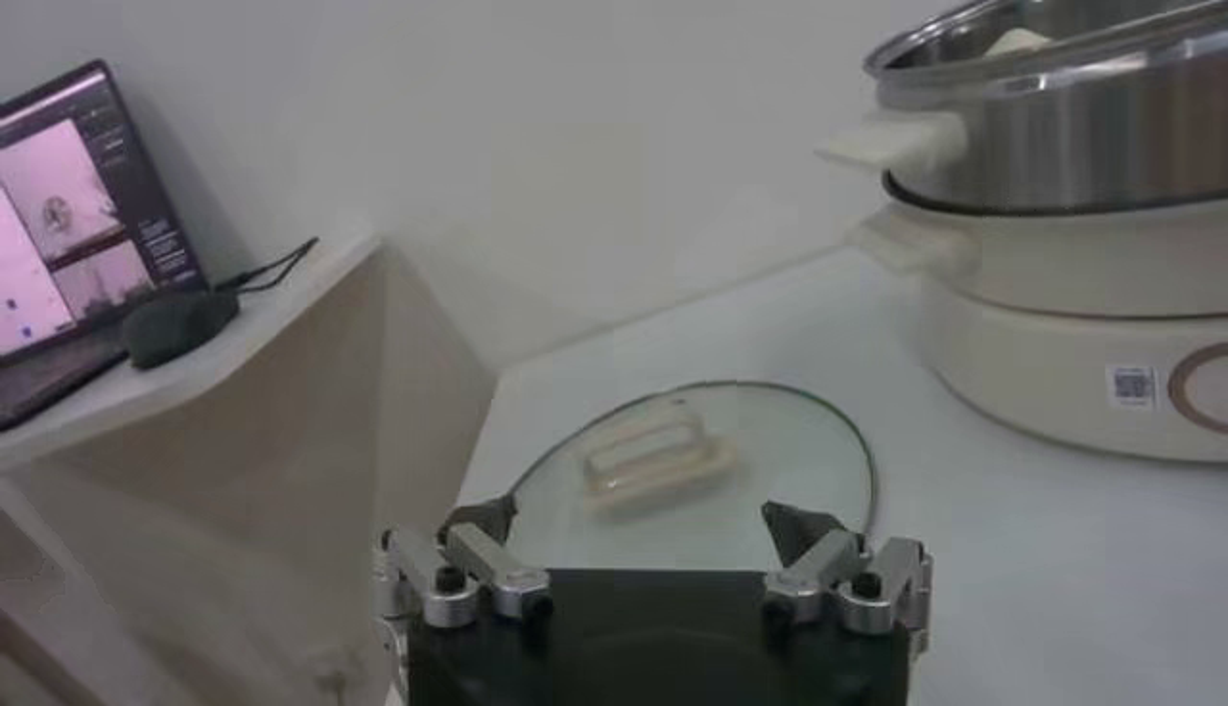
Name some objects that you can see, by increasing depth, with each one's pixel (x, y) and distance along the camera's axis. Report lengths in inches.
1. white electric cooker: [1056, 173]; 10.9 in
2. stainless steel steamer pot: [991, 106]; 11.1 in
3. glass lid: [680, 478]; 16.2 in
4. black computer mouse: [160, 330]; 18.4 in
5. laptop: [91, 233]; 25.8 in

